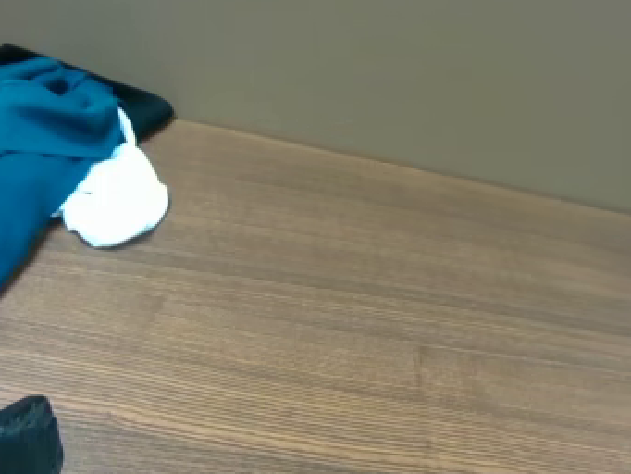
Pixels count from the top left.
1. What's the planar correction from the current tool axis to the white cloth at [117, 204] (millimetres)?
left 168 mm, down 109 mm
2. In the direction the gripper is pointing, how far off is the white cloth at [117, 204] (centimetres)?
31.3 cm
